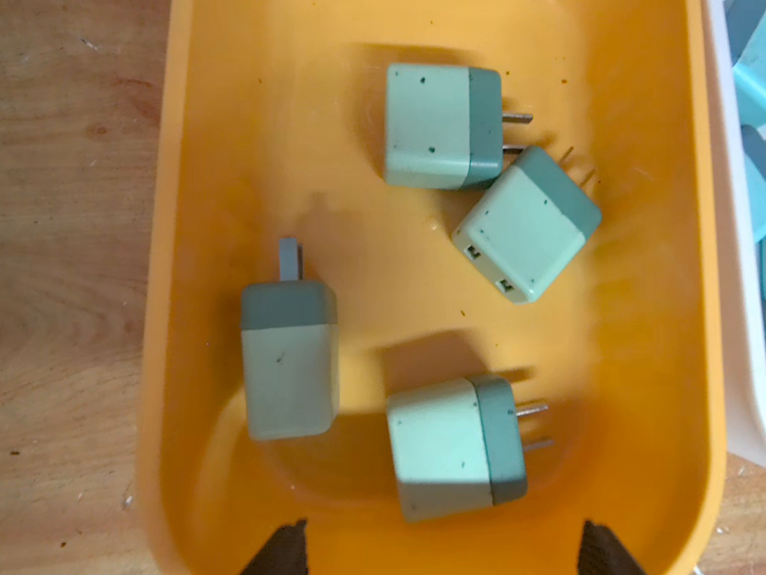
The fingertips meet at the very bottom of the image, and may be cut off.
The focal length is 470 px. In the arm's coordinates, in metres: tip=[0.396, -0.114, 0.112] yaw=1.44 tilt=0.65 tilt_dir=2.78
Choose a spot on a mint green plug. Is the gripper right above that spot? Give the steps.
Mint green plug: at (459, 464)
Where the gripper would land: (404, 472)
Error right in the picture ≈ 0.019 m
Error up in the picture ≈ 0.001 m
Picture right, in the arm's axes = (cos(yaw), sin(yaw)) = (cos(1.44), sin(1.44)) = (0.130, 0.991)
Picture up, in the arm's axes = (-sin(yaw), cos(yaw)) = (-0.991, 0.130)
Move = error right × picture right + error up × picture up = 0.019 × (0.130, 0.991) + 0.001 × (-0.991, 0.130) = (0.001, 0.019) m
Target = tip + move = (0.396, -0.114) + (0.001, 0.019) = (0.397, -0.095) m
Distance to move = √(0.001² + 0.019²) = 0.019 m
Lined up (within 0.02 m)? 0.019 < 0.02, so yes
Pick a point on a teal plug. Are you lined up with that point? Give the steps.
Teal plug: at (292, 395)
Where the gripper would land: (404, 472)
Error right in the picture ≈ -0.037 m
Error up in the picture ≈ 0.025 m
Picture right, in the arm's axes = (cos(yaw), sin(yaw)) = (cos(1.44), sin(1.44)) = (0.130, 0.991)
Picture up, in the arm's axes = (-sin(yaw), cos(yaw)) = (-0.991, 0.130)
Move = error right × picture right + error up × picture up = -0.037 × (0.130, 0.991) + 0.025 × (-0.991, 0.130) = (-0.030, -0.033) m
Target = tip + move = (0.396, -0.114) + (-0.030, -0.033) = (0.366, -0.147) m
Distance to move = √((-0.030)² + (-0.033)²) = 0.045 m
Lined up (within 0.02 m)? 0.045 ≥ 0.02, so no
